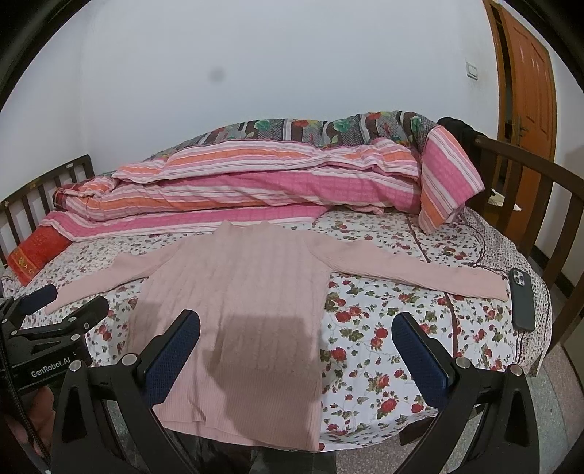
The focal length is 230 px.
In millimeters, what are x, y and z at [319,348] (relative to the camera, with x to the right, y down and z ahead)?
(32, 135, 282)

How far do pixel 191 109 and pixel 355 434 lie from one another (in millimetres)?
1099

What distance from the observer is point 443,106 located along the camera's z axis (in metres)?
0.708

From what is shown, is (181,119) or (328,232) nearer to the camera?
(328,232)

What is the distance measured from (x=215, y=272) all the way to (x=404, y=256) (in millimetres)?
387

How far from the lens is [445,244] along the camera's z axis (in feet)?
1.603

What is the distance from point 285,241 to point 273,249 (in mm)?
41

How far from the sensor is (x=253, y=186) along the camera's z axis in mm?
629

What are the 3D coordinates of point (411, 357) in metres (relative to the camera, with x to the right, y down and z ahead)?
(0.051, 0.048, 0.082)

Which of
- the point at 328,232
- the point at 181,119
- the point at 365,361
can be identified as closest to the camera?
the point at 365,361

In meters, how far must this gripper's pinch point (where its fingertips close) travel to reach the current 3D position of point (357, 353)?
0.201

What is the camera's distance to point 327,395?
24.7cm

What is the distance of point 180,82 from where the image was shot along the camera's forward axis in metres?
0.668

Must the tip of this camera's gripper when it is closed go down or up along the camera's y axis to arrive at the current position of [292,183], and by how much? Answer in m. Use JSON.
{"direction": "up", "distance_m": 0.219}

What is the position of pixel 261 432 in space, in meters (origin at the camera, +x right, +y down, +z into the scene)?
(-0.042, 0.222, 0.201)

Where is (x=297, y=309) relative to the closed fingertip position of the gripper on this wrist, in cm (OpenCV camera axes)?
(0.0, 5.4, 19.8)

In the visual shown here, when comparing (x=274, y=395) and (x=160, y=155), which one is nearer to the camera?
(x=274, y=395)

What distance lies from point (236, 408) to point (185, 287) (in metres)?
0.237

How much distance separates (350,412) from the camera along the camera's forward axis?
229 mm

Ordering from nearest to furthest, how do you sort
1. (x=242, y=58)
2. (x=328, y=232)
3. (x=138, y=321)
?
(x=138, y=321) < (x=328, y=232) < (x=242, y=58)

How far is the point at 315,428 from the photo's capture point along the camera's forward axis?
20.9 centimetres

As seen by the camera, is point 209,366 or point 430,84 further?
point 430,84

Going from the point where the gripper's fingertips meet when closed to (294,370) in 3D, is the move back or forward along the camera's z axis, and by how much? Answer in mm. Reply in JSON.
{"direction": "forward", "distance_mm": 129}

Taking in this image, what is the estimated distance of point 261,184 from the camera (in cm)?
62.4

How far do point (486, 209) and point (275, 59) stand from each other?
0.914m

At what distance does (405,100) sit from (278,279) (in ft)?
2.924

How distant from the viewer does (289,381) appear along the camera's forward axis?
0.250 metres
